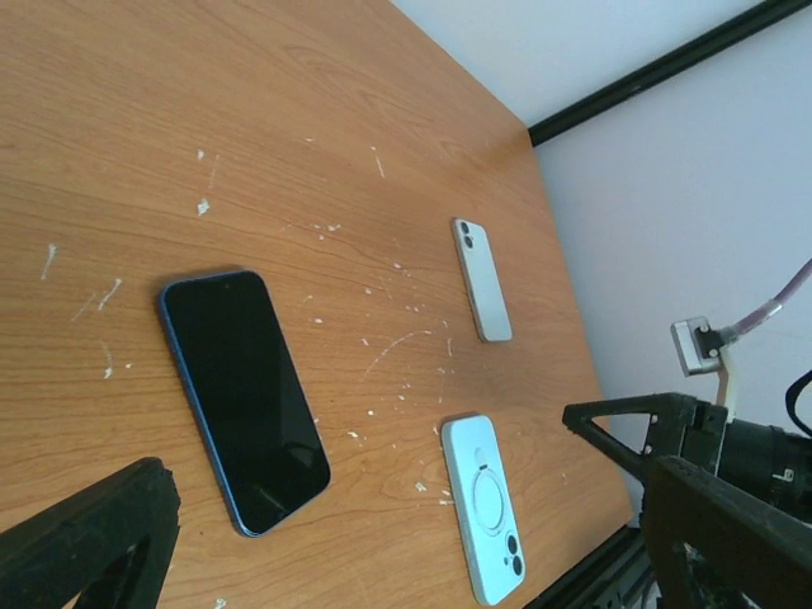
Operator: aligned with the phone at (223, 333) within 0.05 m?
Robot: No.
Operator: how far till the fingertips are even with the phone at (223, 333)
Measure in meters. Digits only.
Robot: 0.180
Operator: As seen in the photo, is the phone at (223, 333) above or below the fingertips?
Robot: Above.
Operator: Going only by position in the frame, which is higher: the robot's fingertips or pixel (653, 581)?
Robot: The robot's fingertips.
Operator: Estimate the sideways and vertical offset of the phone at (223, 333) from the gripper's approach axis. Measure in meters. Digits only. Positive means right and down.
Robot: (-0.106, 0.062)
